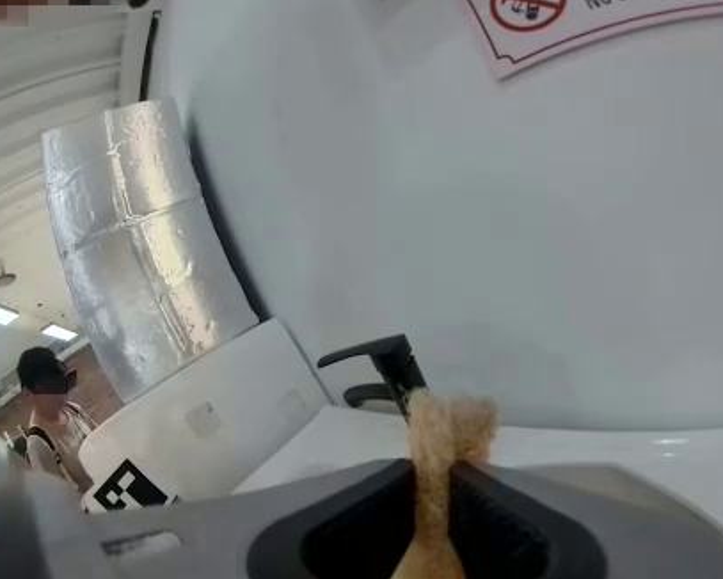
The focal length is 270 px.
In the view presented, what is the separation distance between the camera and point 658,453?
0.404ft

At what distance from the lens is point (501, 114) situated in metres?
0.195

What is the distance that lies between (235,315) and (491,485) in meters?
0.690

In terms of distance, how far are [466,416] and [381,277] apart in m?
0.282

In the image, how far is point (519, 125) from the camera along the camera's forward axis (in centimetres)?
18.7

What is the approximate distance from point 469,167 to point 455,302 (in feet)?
0.482

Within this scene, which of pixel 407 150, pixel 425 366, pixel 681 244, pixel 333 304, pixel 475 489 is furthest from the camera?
pixel 333 304

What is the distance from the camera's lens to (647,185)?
0.125m

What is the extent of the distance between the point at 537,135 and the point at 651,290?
6.43 inches

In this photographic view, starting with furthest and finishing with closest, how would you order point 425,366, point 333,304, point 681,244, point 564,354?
point 333,304 > point 425,366 > point 564,354 > point 681,244

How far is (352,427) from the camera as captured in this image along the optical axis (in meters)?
0.470

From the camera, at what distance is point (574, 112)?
15.1cm

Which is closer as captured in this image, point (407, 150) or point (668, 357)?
point (668, 357)

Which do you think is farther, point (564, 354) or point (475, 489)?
point (564, 354)

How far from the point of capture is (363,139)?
1.031ft

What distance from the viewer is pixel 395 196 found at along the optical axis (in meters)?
0.309

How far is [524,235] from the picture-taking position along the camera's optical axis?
21.4cm

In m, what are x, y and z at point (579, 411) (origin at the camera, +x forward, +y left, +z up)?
(0.210, -0.233, -0.132)

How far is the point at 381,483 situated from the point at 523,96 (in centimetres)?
28.1

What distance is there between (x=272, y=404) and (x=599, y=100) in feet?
2.304

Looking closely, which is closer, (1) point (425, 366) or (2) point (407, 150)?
(2) point (407, 150)

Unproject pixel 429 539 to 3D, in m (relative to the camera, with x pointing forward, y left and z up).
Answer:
(0.083, -0.022, -0.104)

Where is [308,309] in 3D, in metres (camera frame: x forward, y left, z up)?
(0.545, 0.106, -0.039)
